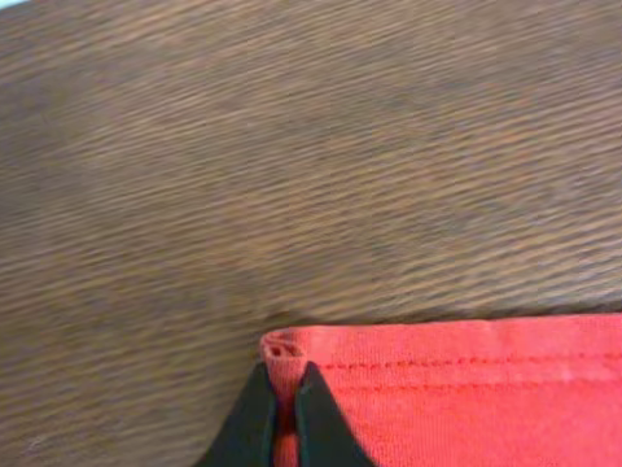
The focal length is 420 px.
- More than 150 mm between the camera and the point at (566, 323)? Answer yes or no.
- No.
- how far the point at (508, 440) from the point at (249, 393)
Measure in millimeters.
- 63 mm.
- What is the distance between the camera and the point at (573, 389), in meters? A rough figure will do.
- 0.10 m.
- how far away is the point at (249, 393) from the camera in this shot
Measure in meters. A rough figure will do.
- 0.08 m.
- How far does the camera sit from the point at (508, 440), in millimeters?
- 98 mm.
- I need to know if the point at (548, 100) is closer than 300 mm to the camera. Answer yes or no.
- Yes.
